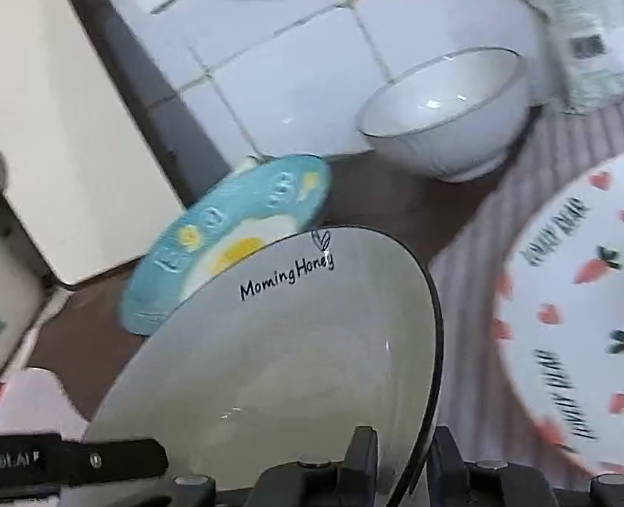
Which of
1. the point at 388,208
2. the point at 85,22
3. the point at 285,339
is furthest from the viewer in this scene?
the point at 85,22

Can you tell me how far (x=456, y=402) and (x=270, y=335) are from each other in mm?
85

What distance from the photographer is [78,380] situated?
18.33 inches

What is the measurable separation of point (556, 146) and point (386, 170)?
0.139 metres

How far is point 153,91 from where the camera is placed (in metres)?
0.523

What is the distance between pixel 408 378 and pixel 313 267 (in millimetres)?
79

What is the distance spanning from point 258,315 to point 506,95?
19.6 centimetres

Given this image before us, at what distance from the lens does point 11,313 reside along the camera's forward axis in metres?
0.636

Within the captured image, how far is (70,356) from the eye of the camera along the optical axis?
1.688ft

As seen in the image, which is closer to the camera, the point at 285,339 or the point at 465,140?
the point at 285,339

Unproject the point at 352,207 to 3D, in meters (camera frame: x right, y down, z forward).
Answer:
(0.030, -0.034, 0.419)

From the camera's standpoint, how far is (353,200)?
0.426 m

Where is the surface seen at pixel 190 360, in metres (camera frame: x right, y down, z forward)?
(-0.055, 0.047, 0.244)

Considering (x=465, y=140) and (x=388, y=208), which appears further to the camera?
(x=388, y=208)

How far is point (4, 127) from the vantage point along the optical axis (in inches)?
22.00

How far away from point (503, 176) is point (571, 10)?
126 millimetres

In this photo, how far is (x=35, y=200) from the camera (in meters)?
0.604

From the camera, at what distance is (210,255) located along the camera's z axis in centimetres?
47.7

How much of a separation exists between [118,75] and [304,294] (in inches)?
13.80

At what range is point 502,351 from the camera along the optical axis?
196 millimetres

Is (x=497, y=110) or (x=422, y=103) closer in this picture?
(x=497, y=110)

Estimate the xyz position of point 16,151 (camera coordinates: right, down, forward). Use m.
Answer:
(-0.341, -0.123, 0.571)

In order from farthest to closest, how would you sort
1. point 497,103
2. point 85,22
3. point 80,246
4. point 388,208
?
1. point 80,246
2. point 85,22
3. point 388,208
4. point 497,103
